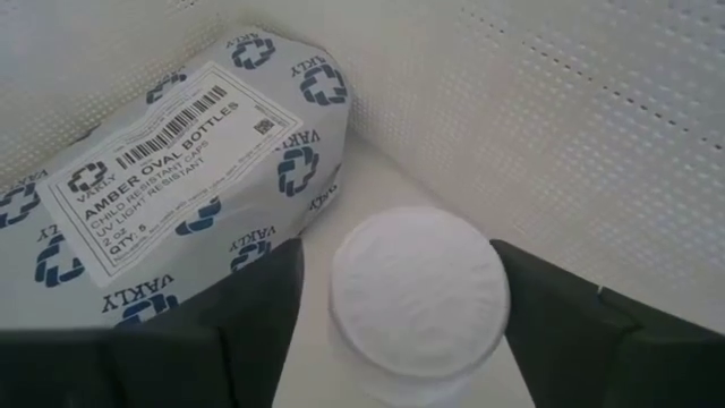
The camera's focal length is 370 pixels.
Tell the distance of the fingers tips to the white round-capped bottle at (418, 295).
approx. 1.4 centimetres
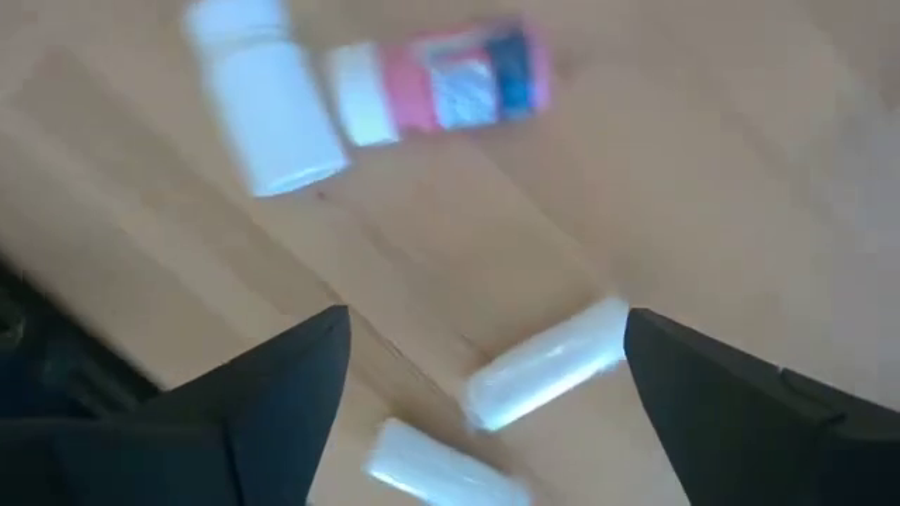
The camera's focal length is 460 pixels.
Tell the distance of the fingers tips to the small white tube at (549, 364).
approx. 10.2 centimetres
